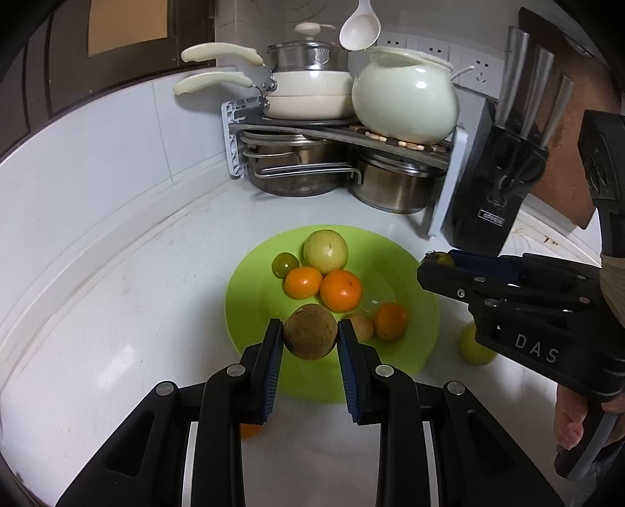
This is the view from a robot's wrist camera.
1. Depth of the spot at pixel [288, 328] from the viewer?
It's 10.7 cm away.
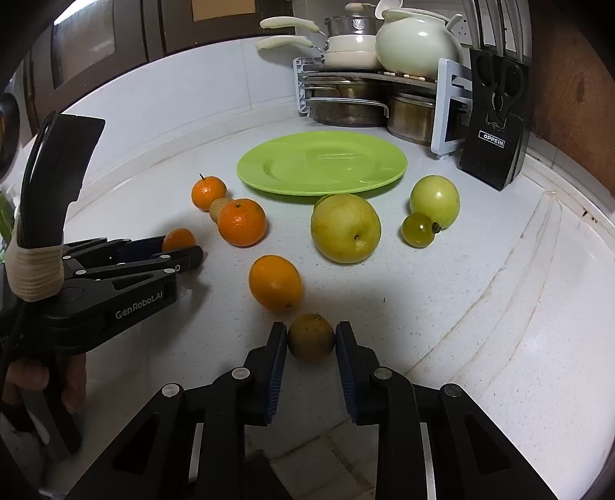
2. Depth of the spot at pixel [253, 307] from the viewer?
It's 15.6 cm away.
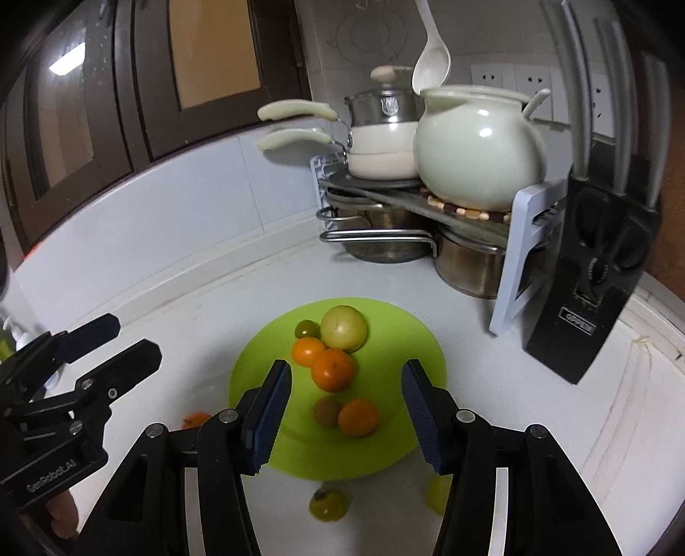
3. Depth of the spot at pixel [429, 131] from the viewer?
It's 21.9 cm away.
